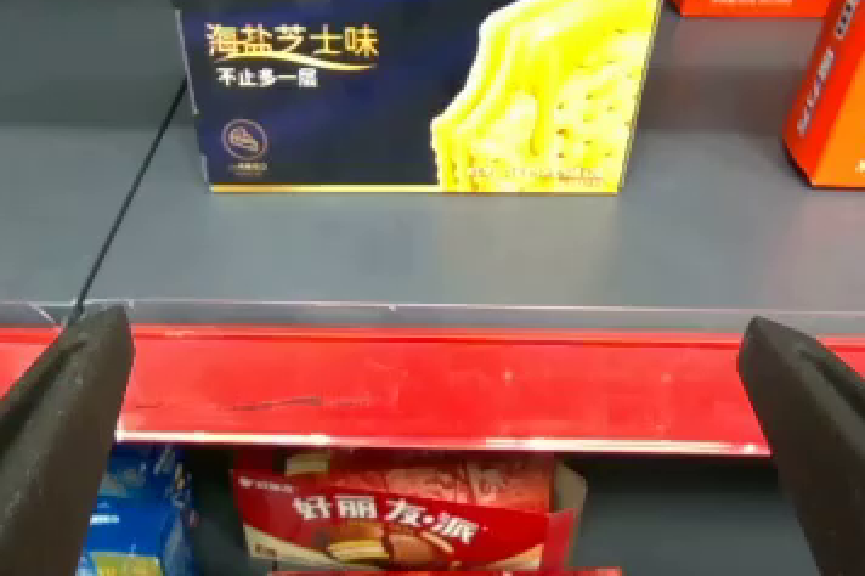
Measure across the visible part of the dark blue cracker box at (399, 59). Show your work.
True span: about 16.9 cm
Edge pixels: (183, 59), (647, 59)
Span in pixels = 647 - 183 = 464 px
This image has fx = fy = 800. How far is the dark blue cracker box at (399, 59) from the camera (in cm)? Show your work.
Distance = focal length * true span / span in pixels = 800 * 16.9 / 464 = 29.1 cm
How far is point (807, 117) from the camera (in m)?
0.318
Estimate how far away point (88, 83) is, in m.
0.399
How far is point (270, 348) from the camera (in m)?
0.265
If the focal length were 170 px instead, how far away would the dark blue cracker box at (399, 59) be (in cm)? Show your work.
Distance = focal length * true span / span in pixels = 170 * 16.9 / 464 = 6.2 cm
